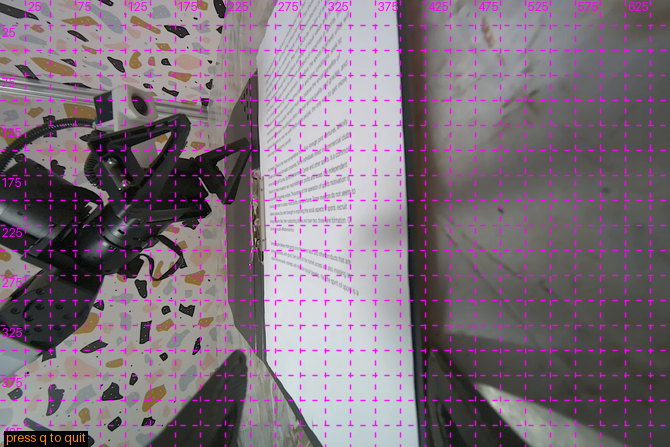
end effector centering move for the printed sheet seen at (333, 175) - Left 0.0 cm / up 3.9 cm
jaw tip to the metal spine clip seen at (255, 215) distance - 22.3 cm
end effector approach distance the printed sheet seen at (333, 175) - 7.8 cm
